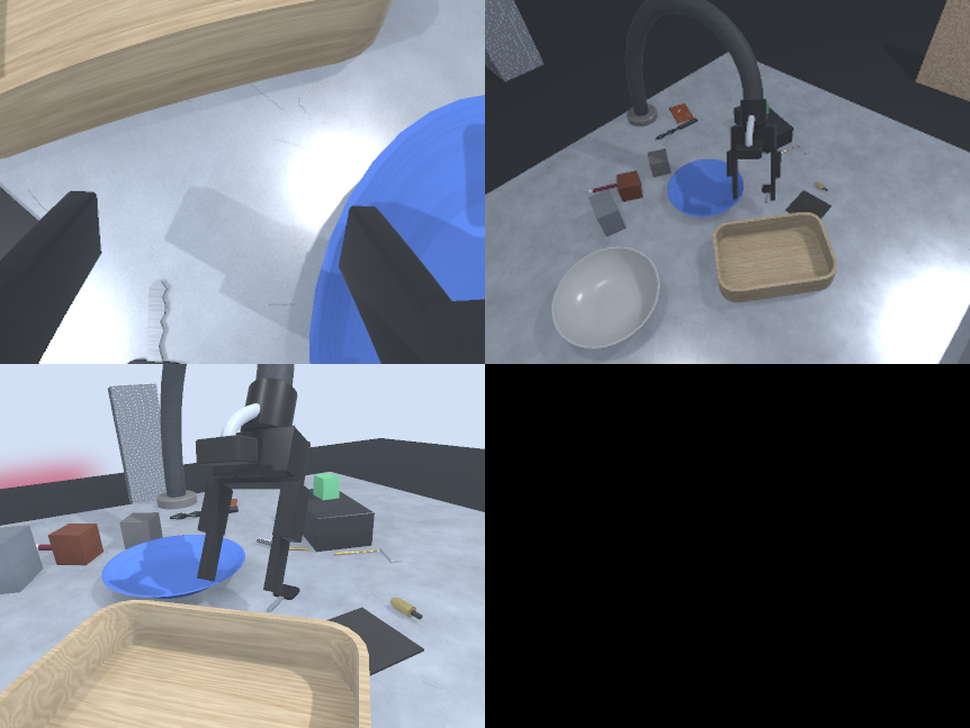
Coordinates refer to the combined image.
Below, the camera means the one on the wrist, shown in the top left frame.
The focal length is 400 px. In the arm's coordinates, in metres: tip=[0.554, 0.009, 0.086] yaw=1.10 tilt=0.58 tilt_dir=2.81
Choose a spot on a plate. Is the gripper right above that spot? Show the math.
Plate: pixel (481, 237)
Going straight down, the gripper lands at: (228, 243)
Error right in the picture: about 0.106 m
Error up in the picture: about 0.003 m
Picture right, in the arm's axes = (cos(yaw), sin(yaw)) = (cos(1.10), sin(1.10)) = (0.454, 0.891)
Picture up, in the arm's axes = (-sin(yaw), cos(yaw)) = (-0.891, 0.454)
Move = error right * picture right + error up * picture up = 0.106 * (0.454, 0.891) + 0.003 * (-0.891, 0.454) = (0.045, 0.096) m
Target = tip + move = (0.554, 0.009) + (0.045, 0.096) = (0.599, 0.105) m
Distance to move = sqrt(0.045^2 + 0.096^2) = 0.106 m
Lined up (within 0.02 m)? 0.106 >= 0.02, so no
